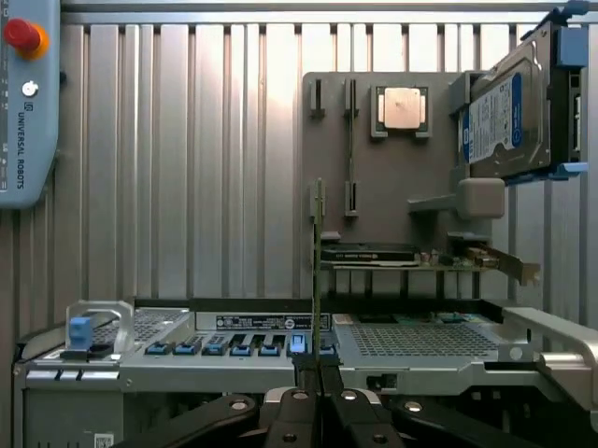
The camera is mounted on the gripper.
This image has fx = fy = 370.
Camera distance of the spot at pixel (x=390, y=379)? 9.4 in
Camera distance of the spot at pixel (x=211, y=226)? 16.1 in
Camera distance of the spot at pixel (x=52, y=358)? 9.9 in
Camera distance of the spot at pixel (x=34, y=338)? 10.0 in
Camera distance of the spot at pixel (x=118, y=137)? 16.2 in
Camera distance of the spot at pixel (x=449, y=350)? 10.9 in
Give the depth of the spot at pixel (x=582, y=217) relative to the camera. 16.1 in
